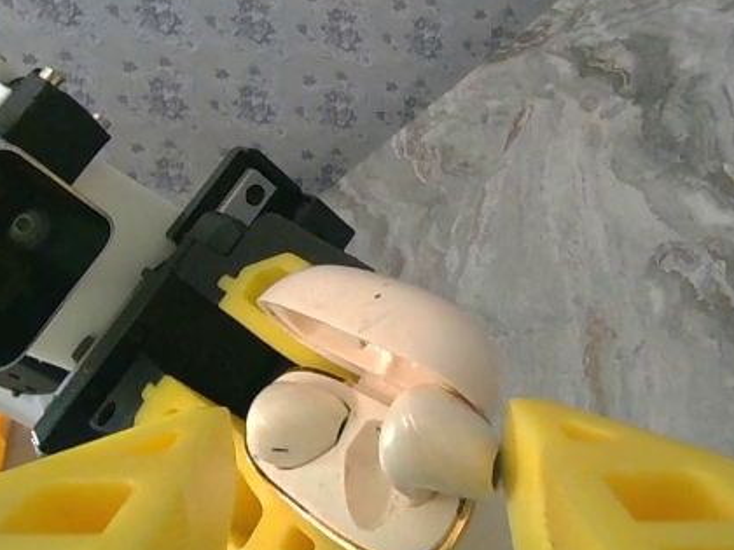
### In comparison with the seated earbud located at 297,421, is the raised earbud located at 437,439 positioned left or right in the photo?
Right

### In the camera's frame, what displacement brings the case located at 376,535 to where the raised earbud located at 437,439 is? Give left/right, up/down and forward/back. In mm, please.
Right: 8 mm, then up: 18 mm, then back: 8 mm

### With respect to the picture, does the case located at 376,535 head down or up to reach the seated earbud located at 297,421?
Up

